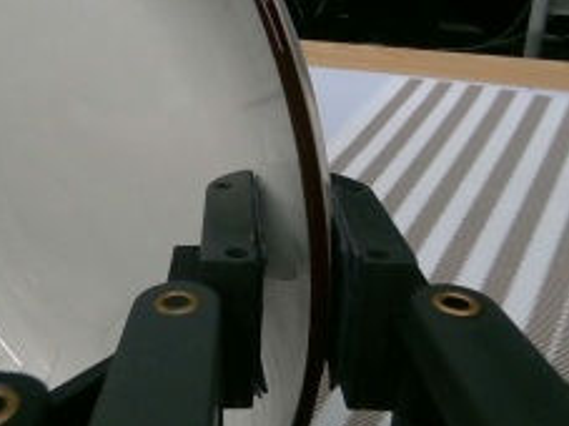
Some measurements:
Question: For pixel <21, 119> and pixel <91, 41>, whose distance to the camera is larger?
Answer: Pixel <21, 119>

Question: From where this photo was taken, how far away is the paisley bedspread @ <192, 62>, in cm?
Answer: This photo doesn't show any paisley bedspread.

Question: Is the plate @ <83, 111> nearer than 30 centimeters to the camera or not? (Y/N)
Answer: Y

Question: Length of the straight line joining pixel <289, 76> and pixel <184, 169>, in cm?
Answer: Approximately 5.6 centimeters

